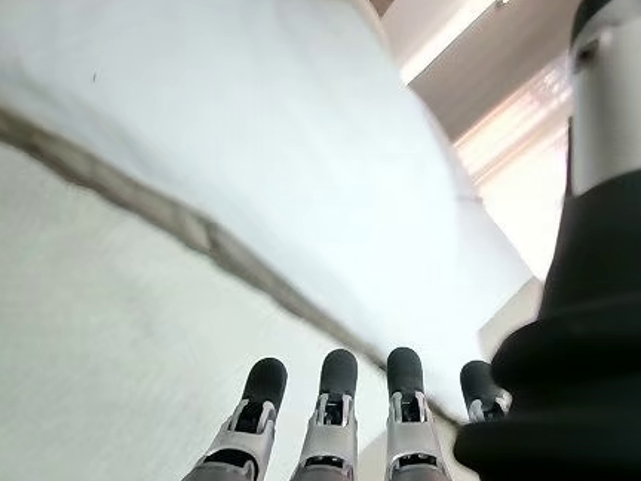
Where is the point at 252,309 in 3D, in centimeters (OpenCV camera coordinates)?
(-6.4, 6.6, 45.0)

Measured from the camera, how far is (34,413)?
0.36 metres

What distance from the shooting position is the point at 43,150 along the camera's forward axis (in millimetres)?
457

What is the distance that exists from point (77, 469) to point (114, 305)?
12.5 cm

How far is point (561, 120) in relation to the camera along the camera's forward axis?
3033 millimetres

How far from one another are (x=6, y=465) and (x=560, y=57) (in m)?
3.58

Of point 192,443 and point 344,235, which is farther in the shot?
point 344,235

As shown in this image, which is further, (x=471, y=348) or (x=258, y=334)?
(x=471, y=348)

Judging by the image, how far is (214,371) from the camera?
39.6 cm

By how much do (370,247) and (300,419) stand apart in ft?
0.81

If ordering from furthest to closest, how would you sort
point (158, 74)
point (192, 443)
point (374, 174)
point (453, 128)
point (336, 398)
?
point (453, 128)
point (374, 174)
point (158, 74)
point (192, 443)
point (336, 398)

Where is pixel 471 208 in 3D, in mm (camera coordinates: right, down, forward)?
(496, -107, 1458)

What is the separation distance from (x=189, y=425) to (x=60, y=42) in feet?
1.23

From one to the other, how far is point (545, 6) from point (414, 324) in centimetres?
306.4

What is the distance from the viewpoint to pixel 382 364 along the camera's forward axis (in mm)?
492

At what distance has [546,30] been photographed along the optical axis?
9.626 ft

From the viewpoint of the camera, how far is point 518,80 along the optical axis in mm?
3189

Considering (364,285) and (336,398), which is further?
(364,285)

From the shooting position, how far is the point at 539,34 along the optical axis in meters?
2.95

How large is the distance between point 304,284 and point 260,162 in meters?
0.16

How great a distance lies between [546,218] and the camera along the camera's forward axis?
312.4 centimetres

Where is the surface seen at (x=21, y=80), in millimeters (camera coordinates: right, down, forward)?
(-258, -139, 434)

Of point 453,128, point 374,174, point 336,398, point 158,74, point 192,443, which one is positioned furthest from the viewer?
point 453,128
